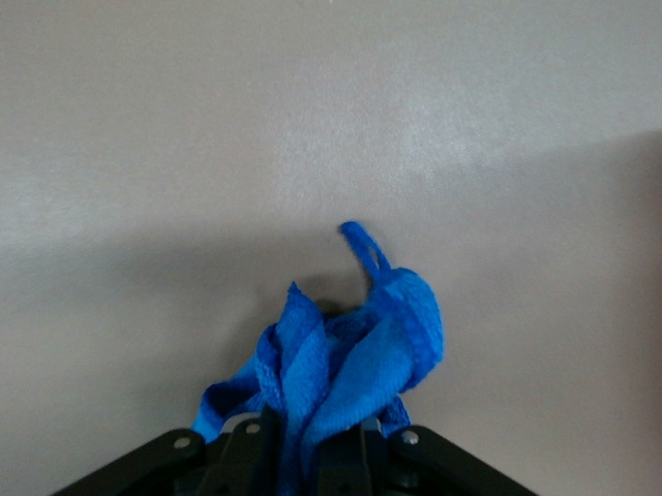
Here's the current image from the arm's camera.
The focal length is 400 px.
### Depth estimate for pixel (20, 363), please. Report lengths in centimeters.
16.3

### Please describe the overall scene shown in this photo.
A black gripper at the bottom of the view is holding a crumpled blue cloth with a small loop protruding from its top. Behind it is a plain, pale greyish-beige surface with soft shadows and a faint sheen.

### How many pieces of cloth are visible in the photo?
One piece of cloth

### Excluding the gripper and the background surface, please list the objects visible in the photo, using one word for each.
Cloth

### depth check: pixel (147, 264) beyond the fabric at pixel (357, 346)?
yes

